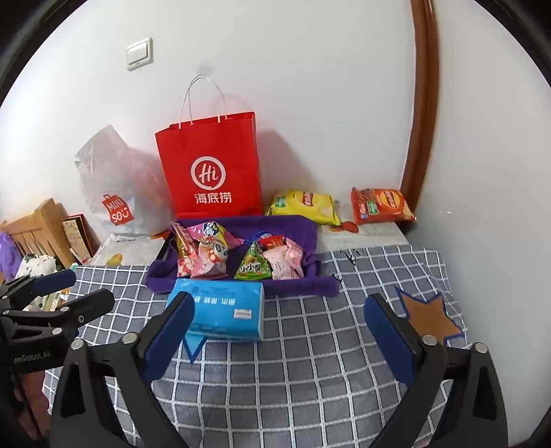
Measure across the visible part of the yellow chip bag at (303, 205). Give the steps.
Actual size ≈ 16.1 cm
Edges: (273, 200), (334, 211)
Size in the image = sqrt((334 - 273)^2 + (211 - 200)^2) = 62 px
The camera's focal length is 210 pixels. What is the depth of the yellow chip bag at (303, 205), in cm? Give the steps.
Distance from the camera = focal length * actual size / size in the image = 210 * 16.1 / 62 = 54.5 cm
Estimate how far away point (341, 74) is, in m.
0.415
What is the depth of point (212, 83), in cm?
41.8
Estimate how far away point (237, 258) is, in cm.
44.8
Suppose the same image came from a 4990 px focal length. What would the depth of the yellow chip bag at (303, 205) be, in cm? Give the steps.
Distance from the camera = focal length * actual size / size in the image = 4990 * 16.1 / 62 = 1295.8 cm
